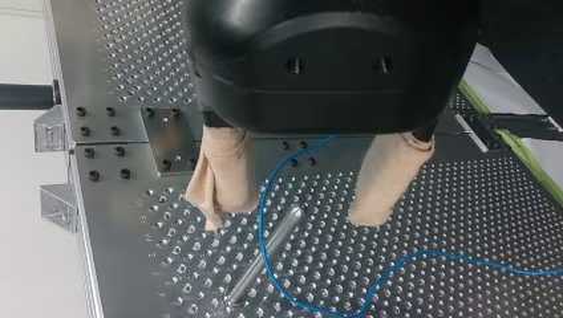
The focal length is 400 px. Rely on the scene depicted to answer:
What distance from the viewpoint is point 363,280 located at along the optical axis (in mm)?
467

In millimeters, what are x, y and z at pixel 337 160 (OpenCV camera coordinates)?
(75, -15, 581)

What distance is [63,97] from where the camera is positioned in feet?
1.51

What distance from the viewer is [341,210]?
0.52 meters

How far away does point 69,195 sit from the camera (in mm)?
404

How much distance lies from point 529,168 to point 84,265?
80.2 cm

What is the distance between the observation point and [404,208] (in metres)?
0.57

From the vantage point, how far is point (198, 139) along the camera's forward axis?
19.58 inches

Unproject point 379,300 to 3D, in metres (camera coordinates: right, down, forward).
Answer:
(0.104, 0.145, 0.454)

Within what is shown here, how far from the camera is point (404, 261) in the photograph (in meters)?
0.51

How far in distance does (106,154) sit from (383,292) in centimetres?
34.2

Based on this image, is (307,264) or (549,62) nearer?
(307,264)

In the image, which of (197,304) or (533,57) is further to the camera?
(533,57)

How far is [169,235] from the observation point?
1.333 feet

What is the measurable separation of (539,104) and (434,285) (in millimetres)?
861

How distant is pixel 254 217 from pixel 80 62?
28.9 cm

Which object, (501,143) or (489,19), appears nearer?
(501,143)

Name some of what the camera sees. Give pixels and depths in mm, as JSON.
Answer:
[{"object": "slim upright metal post", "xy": [266, 255], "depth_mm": 315}]
